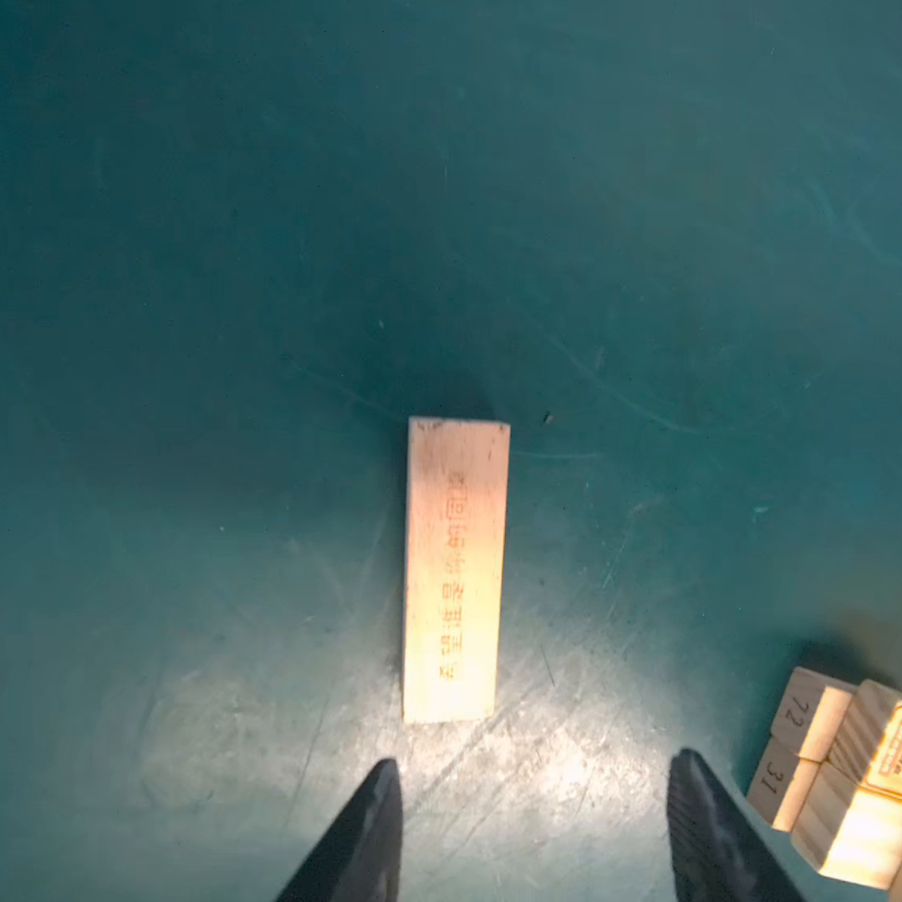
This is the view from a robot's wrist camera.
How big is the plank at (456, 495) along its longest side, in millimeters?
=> roughly 74 mm
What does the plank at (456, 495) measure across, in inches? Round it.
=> roughly 1 in
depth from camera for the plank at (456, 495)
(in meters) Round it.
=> roughly 0.14 m
